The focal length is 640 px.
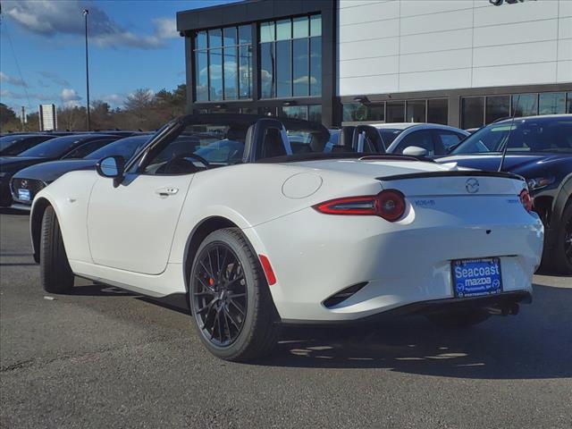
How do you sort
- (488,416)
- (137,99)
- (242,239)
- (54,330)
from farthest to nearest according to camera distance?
(137,99) > (54,330) > (242,239) > (488,416)

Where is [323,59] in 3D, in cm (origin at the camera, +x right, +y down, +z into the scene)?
(198, -810, 3350)

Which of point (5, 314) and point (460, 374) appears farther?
point (5, 314)

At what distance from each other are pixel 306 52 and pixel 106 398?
3264cm

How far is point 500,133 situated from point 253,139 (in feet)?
16.3

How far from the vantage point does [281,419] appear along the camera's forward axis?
3244 millimetres

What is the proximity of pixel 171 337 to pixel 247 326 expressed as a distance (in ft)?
3.59

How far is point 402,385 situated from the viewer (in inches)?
146

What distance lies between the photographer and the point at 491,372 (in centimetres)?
392

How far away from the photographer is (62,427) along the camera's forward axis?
10.5 feet

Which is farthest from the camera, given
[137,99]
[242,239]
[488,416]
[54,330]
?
[137,99]

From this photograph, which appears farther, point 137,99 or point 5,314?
point 137,99

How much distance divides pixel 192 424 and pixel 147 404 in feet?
1.25

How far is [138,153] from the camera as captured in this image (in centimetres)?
507

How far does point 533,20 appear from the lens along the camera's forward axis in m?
27.2

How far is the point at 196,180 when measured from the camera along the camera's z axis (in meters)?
4.39

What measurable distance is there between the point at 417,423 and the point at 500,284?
3.58 feet

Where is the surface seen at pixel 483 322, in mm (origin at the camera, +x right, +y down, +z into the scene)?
(1578, 858, 5109)

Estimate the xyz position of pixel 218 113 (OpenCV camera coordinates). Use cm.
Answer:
(-52, -78, 495)

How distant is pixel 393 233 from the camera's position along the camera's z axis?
3463 mm

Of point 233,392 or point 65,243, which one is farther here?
point 65,243

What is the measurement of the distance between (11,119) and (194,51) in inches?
1815

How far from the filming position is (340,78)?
109 ft
